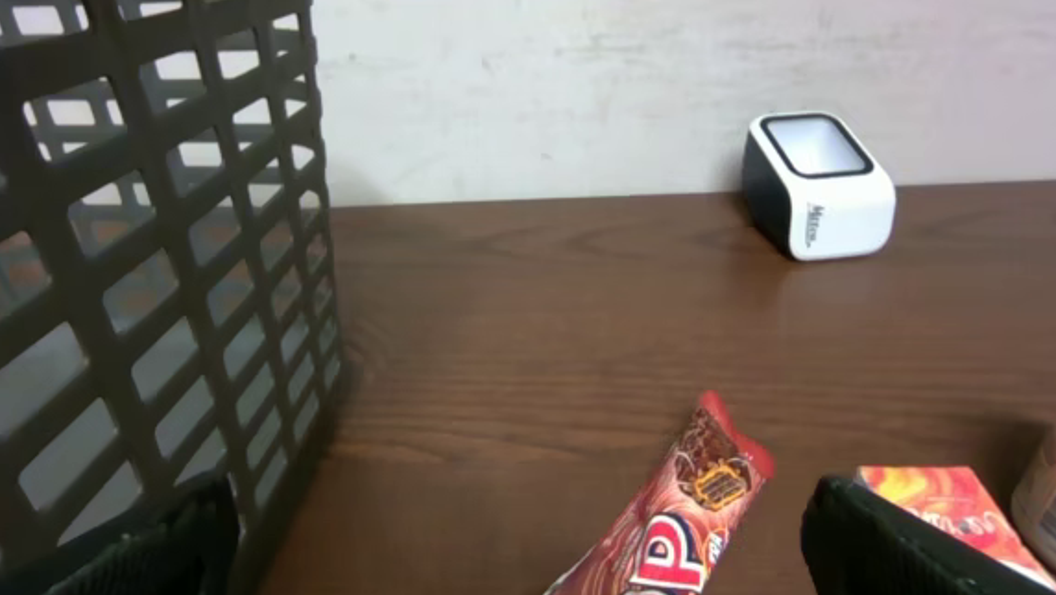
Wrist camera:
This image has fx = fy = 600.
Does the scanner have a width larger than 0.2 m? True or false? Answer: False
